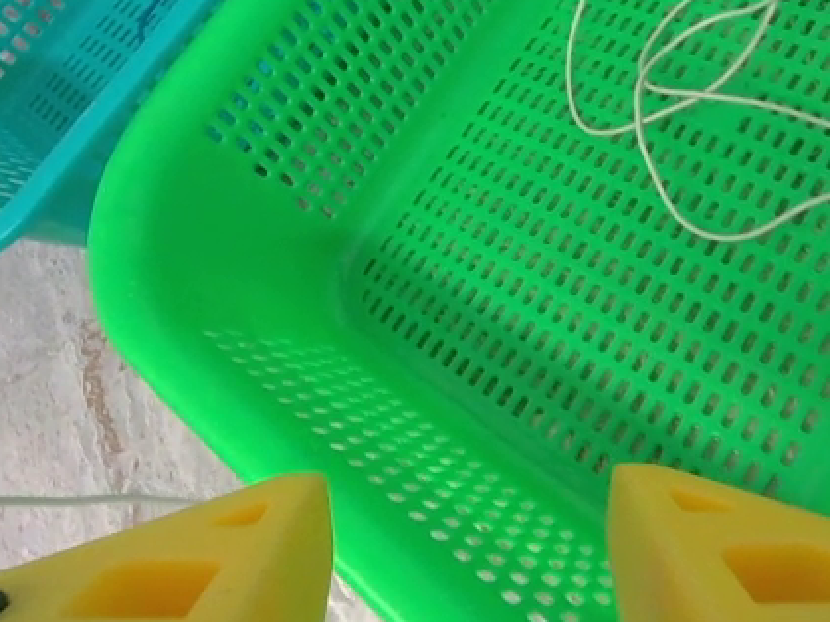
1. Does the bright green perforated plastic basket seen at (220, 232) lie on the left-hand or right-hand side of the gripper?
Left
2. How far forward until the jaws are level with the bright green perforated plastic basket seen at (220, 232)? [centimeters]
Approx. 17.3 cm
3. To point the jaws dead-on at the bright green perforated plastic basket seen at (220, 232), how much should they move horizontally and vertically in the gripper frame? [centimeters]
Left by 8.4 cm, then down by 5.0 cm
